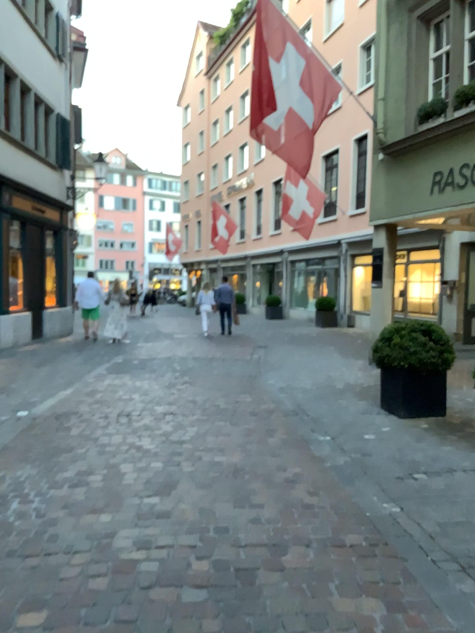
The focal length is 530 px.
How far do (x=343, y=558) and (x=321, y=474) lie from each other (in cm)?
116

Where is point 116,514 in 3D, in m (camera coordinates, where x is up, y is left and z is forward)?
(-1.14, 0.67, 2.97)

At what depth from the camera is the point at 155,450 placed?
4125mm

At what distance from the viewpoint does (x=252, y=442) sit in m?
4.41

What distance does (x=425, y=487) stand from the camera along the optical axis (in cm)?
359

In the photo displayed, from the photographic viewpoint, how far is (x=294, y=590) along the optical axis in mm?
2289

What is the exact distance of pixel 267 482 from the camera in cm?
354

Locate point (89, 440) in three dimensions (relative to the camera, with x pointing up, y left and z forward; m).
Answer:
(-1.07, 1.21, 4.37)

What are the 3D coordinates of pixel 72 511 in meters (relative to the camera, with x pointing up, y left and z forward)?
(-1.14, 0.93, 3.00)

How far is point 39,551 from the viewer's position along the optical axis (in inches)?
101

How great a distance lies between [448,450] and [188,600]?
290 centimetres

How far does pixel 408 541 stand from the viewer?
2826mm

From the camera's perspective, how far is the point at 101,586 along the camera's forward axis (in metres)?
2.26

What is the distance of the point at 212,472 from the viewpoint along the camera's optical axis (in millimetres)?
3674
